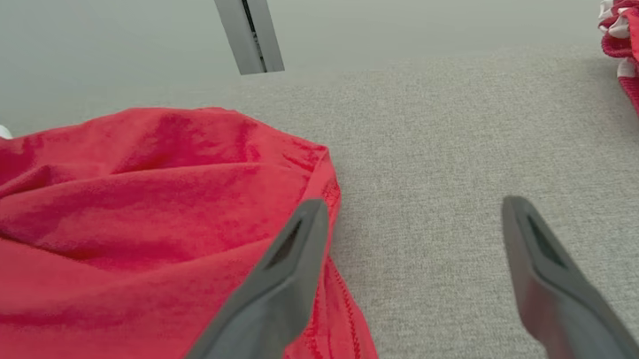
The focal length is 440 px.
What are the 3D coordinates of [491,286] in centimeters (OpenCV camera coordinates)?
(7.5, 4.8, 18.4)

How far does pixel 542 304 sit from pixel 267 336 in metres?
0.05

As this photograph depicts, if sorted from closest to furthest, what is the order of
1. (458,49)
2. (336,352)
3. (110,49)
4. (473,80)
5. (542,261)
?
1. (542,261)
2. (336,352)
3. (473,80)
4. (458,49)
5. (110,49)

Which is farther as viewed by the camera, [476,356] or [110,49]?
[110,49]

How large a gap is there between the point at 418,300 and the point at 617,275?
0.09 metres

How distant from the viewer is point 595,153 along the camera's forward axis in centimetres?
23.8

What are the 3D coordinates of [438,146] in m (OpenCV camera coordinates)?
(0.075, -0.021, 0.271)

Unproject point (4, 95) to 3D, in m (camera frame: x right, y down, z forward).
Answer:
(-0.546, -0.148, 0.848)

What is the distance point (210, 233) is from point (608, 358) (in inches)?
7.34

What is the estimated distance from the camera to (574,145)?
247mm

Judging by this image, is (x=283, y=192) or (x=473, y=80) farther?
(x=473, y=80)

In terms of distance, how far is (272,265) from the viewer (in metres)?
0.09

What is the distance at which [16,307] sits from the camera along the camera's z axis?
0.662 ft

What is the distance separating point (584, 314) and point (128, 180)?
0.698 ft

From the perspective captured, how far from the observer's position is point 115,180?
230 mm

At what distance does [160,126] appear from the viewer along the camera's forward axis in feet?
0.82

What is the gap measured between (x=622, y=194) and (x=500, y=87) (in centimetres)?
14.0

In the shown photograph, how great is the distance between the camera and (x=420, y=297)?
18.7 cm

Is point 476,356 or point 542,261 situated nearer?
point 542,261

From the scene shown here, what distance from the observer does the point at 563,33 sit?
664 mm

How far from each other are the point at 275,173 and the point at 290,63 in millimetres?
560

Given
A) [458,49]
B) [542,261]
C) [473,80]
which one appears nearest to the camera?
[542,261]

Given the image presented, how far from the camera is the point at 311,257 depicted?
0.311 ft
